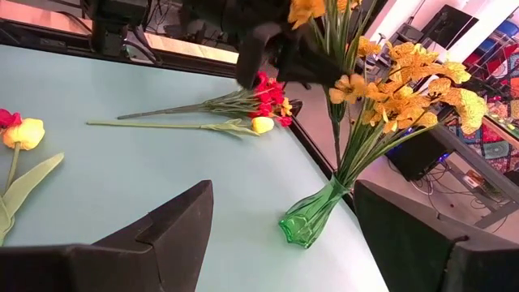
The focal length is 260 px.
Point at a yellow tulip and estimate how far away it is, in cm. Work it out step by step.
Position in the image: (27, 133)
Opposite edges: (23, 119), (23, 149)
Apparent size = 149 − 119 = 30 px
Actual size ≈ 3.6 cm
Distance from the camera = focal length × actual size ÷ apparent size = 260 × 3.6 ÷ 30 = 31.2 cm
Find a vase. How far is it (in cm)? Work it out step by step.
Position in the image: (303, 220)
Opposite edges: (300, 200), (326, 222)
Apparent size = √((326 − 300)² + (222 − 200)²) = 34 px
Actual size ≈ 4.6 cm
Distance from the camera = focal length × actual size ÷ apparent size = 260 × 4.6 ÷ 34 = 35.2 cm
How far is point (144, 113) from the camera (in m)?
0.446
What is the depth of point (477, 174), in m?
2.632
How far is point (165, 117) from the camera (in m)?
0.466
